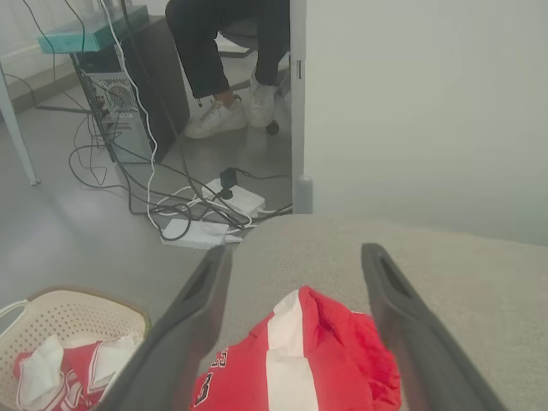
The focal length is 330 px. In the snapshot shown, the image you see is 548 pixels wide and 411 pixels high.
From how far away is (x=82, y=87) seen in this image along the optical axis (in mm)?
1236

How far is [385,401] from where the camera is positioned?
0.804ft

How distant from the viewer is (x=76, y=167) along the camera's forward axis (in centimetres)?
143.3

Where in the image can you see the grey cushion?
(542, 323)

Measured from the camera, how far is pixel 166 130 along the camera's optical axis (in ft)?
4.765

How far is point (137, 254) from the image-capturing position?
98.6 centimetres

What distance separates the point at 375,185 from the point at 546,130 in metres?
0.342

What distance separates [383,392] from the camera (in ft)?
0.828

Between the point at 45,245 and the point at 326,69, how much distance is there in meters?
0.971

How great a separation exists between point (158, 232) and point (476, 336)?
0.935 meters

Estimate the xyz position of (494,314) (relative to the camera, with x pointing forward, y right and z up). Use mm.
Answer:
(327, 237, -116)

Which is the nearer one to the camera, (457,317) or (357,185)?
(457,317)

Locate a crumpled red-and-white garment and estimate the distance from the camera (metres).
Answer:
(302,384), 0.243 metres

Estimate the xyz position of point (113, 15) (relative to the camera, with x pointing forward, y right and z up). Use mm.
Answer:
(1199, -546, 645)

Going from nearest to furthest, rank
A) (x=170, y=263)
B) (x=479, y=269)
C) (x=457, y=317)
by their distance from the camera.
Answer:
(x=457, y=317) < (x=479, y=269) < (x=170, y=263)

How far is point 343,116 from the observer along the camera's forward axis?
70.3 centimetres

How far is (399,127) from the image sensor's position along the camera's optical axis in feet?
2.204

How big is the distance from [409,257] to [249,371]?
255mm

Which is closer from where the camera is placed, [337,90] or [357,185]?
[337,90]
